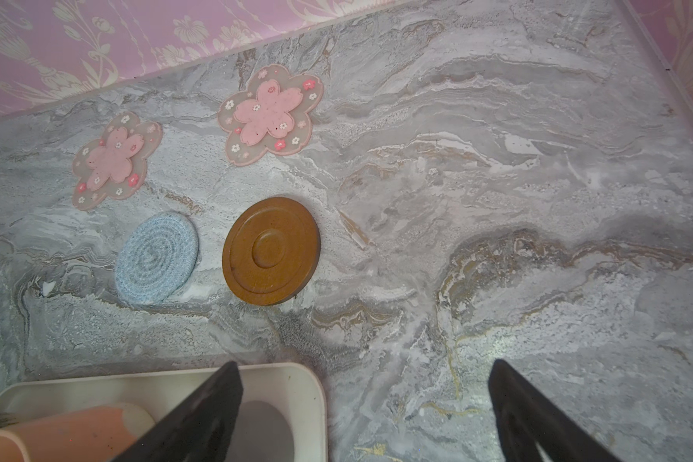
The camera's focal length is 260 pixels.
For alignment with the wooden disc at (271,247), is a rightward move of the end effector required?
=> no
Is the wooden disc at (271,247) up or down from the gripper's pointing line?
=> down
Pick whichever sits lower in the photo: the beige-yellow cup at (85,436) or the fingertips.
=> the beige-yellow cup at (85,436)
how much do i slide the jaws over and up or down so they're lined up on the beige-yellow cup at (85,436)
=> left 204 mm, down 129 mm
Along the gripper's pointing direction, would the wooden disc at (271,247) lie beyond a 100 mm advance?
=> yes
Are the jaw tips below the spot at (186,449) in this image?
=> no
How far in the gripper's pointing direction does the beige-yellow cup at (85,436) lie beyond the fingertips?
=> 48 mm
